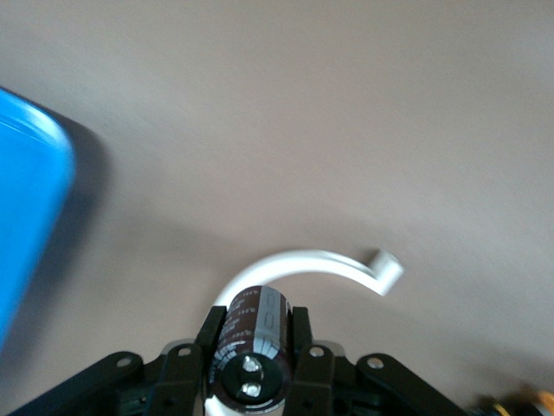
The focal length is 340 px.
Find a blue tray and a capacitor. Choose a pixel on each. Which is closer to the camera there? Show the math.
Blue tray: pixel (37, 165), depth ≈ 24.6 cm
Capacitor: pixel (251, 370), depth ≈ 11.7 cm
Comparison: 11.7 < 24.6
Closer to the camera: capacitor
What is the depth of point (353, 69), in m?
0.24
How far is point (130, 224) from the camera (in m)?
0.25
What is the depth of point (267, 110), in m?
0.24
